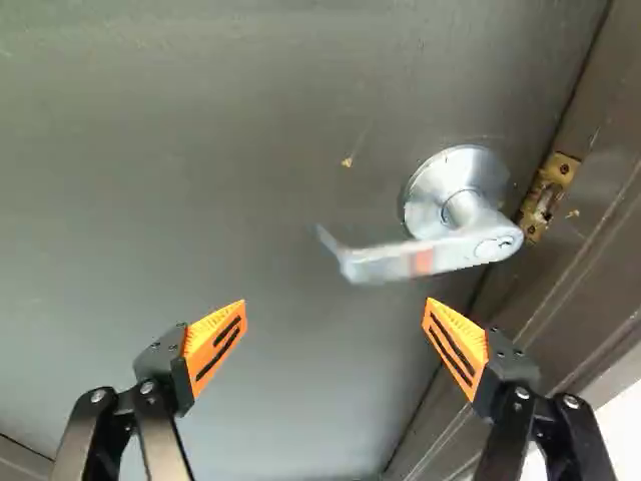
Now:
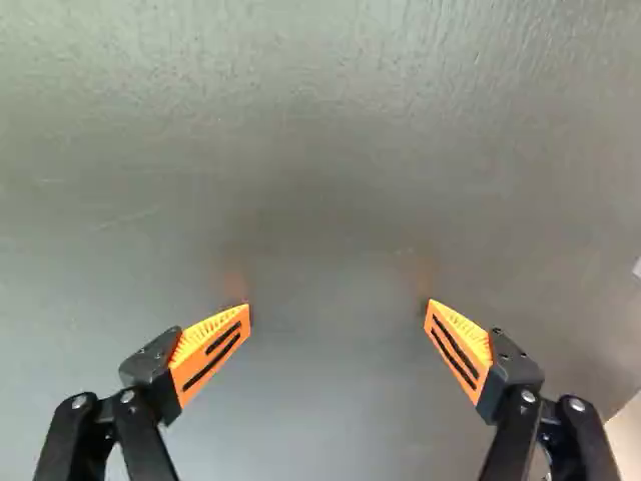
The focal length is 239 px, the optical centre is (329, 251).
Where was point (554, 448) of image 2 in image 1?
on the gripper
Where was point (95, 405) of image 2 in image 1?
on the gripper
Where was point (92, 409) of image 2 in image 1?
on the gripper
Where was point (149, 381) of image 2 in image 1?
on the gripper
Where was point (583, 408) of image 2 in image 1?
on the gripper
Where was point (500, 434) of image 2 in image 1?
on the gripper
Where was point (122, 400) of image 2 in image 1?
on the gripper
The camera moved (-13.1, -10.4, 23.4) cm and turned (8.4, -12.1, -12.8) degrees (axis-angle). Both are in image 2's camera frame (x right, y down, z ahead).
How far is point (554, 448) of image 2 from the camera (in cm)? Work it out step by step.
Same point in image 1: it moves with the camera, so can't triangulate
Depth ≈ 9.6 cm
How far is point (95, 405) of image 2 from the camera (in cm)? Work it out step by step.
Same point in image 1: it moves with the camera, so can't triangulate
Depth ≈ 9.4 cm
